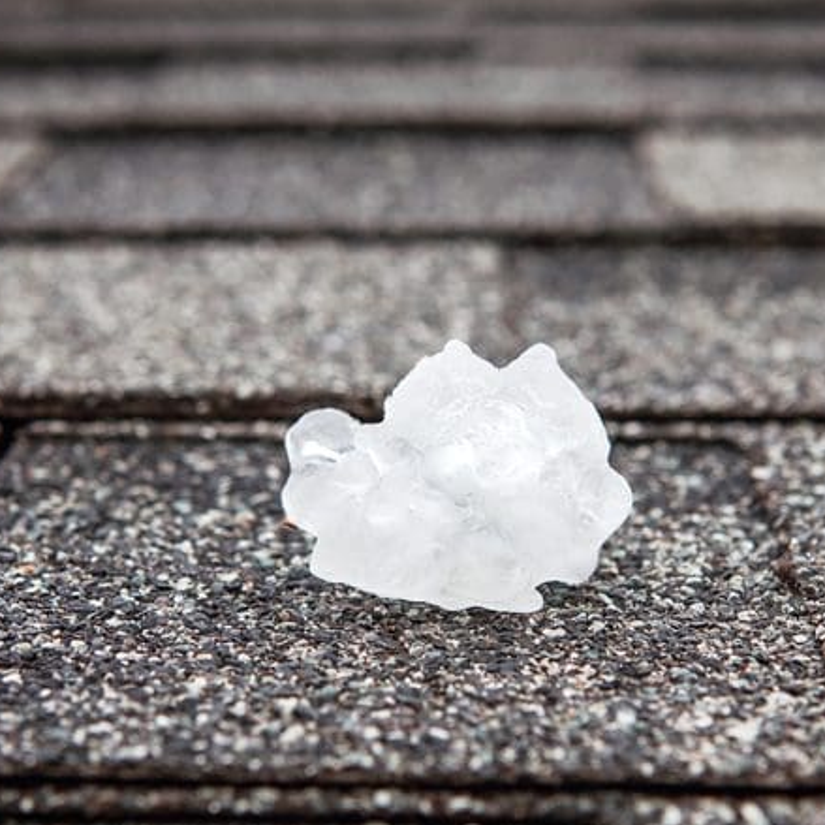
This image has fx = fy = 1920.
The melting ice piece at (461, 485) is approximately 5.1 centimetres in width.
The distance between the camera and the melting ice piece at (461, 485) comes out to 29.0 centimetres.
By my estimate, the gray shingle at (311, 664) is 27.4 centimetres from the camera.
